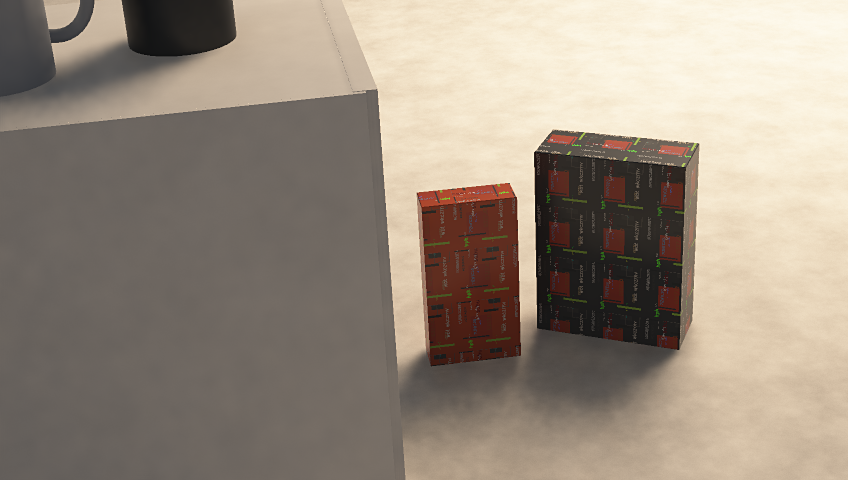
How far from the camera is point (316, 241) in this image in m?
0.932

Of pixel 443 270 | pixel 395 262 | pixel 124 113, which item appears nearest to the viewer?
pixel 124 113

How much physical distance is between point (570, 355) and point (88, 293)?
0.644 m

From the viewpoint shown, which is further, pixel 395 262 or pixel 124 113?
pixel 395 262

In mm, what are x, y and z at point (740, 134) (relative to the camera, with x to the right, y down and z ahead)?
(457, -152, 1953)

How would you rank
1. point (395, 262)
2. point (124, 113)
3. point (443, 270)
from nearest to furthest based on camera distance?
point (124, 113)
point (443, 270)
point (395, 262)

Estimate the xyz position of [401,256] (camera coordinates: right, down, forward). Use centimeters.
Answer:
(-2.8, 2.0, 166.0)

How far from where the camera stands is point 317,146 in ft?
2.960

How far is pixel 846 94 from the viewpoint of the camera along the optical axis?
207.5 cm

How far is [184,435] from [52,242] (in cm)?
17.8

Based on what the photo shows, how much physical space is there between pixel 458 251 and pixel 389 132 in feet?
2.264

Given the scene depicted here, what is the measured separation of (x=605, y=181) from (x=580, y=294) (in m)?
0.138

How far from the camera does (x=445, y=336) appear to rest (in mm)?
1412

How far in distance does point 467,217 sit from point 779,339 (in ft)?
1.205

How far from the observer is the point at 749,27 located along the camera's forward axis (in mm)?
2395

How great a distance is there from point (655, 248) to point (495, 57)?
39.13 inches

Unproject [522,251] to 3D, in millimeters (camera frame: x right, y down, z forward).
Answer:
(121, 14, 1655)

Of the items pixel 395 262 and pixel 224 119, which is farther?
pixel 395 262

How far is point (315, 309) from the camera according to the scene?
95.5 centimetres

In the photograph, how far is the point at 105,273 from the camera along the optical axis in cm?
91.6

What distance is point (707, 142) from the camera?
1933 mm

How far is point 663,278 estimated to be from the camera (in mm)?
1399

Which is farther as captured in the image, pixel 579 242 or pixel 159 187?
pixel 579 242
